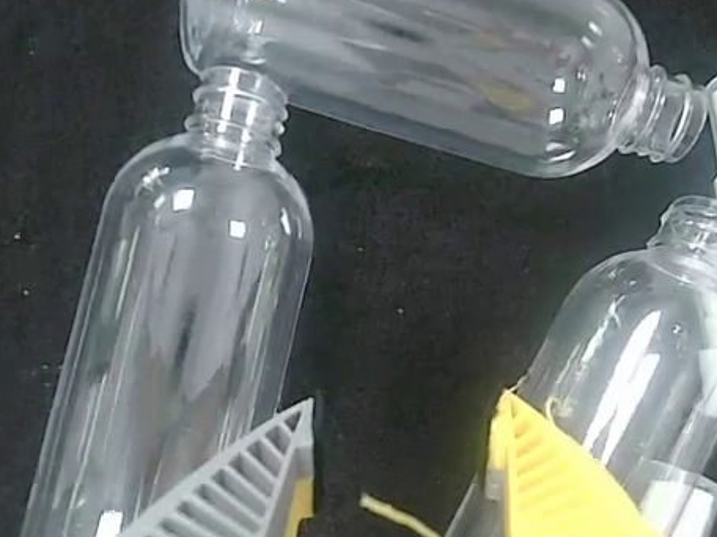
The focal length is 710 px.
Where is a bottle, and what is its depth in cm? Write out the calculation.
Position in the image: (202, 255)
Edges: (74, 328), (281, 381)
Size in pixels = sqrt((281 - 74)**2 + (381 - 328)**2) = 214 px
Real size ~ 4.2 cm
Distance = focal length * real size / size in pixels = 710 * 4.2 / 214 = 13.9 cm
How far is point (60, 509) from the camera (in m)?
0.135
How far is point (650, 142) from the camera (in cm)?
15.4
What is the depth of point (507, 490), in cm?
11.3
